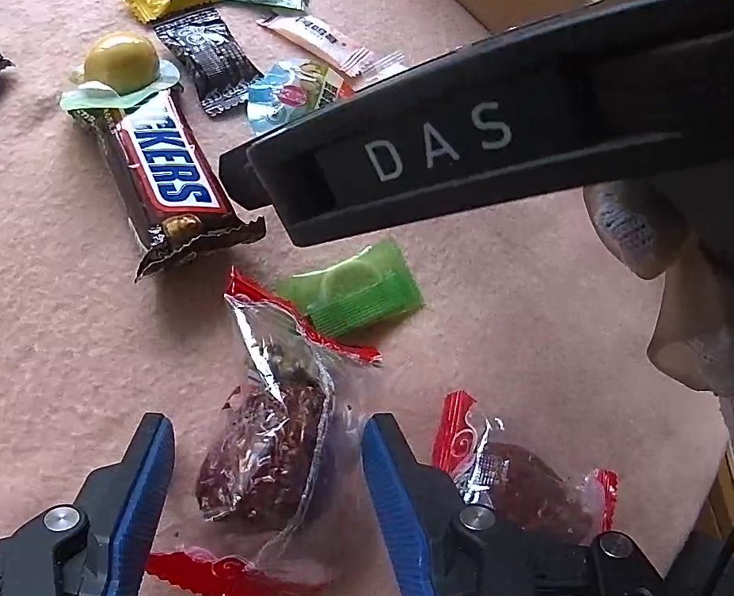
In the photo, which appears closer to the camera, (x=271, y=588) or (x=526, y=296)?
(x=271, y=588)

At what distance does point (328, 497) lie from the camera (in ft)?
0.36

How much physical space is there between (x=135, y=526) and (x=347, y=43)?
19.6 centimetres

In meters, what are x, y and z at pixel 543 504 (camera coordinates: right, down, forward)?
(0.052, 0.056, 0.122)

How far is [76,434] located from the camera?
0.11 meters

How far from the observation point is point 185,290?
0.14 m

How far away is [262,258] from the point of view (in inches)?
5.84

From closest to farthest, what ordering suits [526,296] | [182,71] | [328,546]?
1. [328,546]
2. [182,71]
3. [526,296]

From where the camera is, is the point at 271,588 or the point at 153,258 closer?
the point at 271,588

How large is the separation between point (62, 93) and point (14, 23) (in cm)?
5.7

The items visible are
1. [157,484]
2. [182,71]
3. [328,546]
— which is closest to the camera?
[157,484]

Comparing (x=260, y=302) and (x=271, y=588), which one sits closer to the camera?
(x=271, y=588)

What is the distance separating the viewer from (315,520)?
107mm

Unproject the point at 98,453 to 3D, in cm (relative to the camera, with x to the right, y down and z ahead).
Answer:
(-7.0, 4.3, 11.2)

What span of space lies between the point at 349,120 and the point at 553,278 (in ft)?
0.49

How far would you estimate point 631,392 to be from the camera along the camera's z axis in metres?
0.19

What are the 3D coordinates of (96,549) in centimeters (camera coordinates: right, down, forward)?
(-4.0, 4.0, 5.9)

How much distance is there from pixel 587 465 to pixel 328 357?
119 mm

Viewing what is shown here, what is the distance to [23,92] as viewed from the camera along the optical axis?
132 mm

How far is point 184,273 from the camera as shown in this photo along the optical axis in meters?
0.14

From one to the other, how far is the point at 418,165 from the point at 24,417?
0.389 feet

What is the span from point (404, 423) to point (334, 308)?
4.2 centimetres

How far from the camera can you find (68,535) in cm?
5.8
